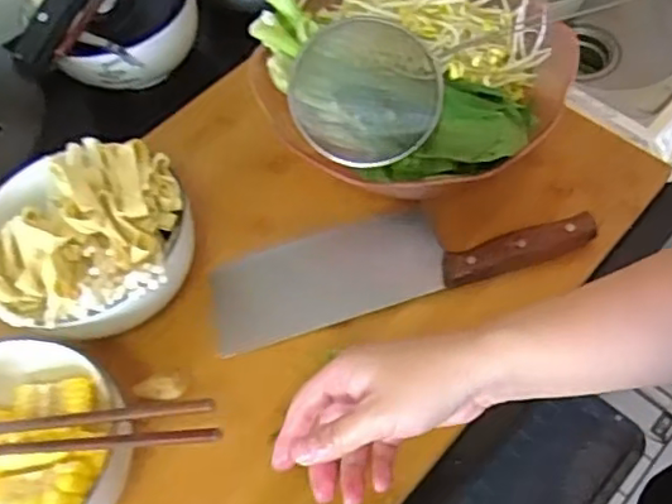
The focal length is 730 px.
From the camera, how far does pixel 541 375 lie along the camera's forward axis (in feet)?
1.22

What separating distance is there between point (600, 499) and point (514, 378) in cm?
47.2

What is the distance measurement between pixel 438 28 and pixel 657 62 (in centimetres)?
59.5

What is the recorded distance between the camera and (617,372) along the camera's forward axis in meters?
0.37

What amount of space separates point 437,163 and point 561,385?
220 millimetres

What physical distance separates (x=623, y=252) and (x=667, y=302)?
0.813 ft

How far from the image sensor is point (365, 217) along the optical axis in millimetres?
607

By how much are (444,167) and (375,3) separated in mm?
149

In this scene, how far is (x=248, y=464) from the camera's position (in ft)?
1.69

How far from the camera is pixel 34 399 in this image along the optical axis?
51.3 cm

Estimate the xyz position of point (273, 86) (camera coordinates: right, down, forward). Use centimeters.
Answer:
(-4.3, -12.5, 57.8)

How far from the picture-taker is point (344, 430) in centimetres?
38.3

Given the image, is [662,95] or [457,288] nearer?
[457,288]

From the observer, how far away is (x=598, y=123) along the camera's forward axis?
0.62 m

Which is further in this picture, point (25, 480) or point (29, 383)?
point (29, 383)

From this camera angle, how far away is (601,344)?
1.190 feet

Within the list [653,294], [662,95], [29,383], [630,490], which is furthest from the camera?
[630,490]

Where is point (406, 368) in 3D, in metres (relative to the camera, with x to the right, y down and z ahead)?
(0.037, 0.060, 0.379)

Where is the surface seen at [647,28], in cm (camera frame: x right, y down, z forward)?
(44.6, -32.3, 99.5)

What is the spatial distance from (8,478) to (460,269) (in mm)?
319

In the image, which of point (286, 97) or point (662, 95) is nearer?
point (286, 97)

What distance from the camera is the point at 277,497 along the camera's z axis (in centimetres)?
50.5

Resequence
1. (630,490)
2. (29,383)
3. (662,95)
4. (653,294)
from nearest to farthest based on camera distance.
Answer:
(653,294) < (29,383) < (662,95) < (630,490)
